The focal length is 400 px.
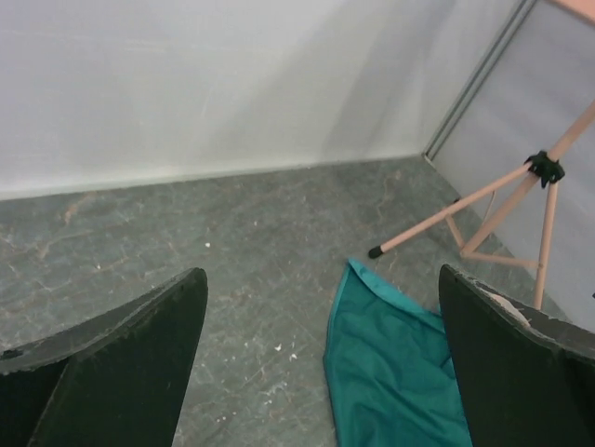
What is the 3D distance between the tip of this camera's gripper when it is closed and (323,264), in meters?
0.55

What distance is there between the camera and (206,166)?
0.77m

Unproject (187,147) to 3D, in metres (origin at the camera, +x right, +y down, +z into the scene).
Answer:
(-0.194, -0.134, 0.727)

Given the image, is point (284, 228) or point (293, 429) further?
point (284, 228)

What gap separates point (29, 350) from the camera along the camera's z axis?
8.0 centimetres

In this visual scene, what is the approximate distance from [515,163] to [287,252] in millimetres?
574

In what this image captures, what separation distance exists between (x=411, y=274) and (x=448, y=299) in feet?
2.08

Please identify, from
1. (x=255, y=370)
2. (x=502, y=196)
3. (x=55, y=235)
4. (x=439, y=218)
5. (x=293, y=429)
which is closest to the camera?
(x=293, y=429)

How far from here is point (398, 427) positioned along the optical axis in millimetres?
537

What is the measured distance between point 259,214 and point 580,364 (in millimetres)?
687

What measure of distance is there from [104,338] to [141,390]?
21 millimetres

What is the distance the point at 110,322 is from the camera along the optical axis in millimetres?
95

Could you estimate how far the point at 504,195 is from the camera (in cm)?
89.1

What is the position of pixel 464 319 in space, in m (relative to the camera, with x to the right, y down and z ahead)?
(0.050, 0.029, 0.116)

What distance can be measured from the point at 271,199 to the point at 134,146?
9.92 inches

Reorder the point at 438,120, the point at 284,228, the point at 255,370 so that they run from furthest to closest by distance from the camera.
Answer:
the point at 438,120 > the point at 284,228 > the point at 255,370

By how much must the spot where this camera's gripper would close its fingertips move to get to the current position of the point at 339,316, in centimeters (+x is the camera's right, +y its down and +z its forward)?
(5.9, 12.7, 48.4)

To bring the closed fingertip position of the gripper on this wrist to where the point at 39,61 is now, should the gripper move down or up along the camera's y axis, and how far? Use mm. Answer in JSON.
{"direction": "up", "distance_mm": 224}

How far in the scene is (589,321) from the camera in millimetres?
780

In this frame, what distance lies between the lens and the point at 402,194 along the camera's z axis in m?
0.90

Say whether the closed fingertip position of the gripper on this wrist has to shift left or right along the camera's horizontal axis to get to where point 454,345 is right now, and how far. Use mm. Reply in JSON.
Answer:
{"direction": "right", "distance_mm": 42}

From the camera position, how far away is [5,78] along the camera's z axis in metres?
0.53

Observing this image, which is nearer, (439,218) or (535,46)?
(439,218)

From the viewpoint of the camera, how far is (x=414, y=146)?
1028 millimetres

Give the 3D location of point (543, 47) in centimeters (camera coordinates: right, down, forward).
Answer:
(50.8, -36.5, 79.0)

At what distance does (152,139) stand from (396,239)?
45.1 centimetres

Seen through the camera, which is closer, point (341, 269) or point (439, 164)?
point (341, 269)
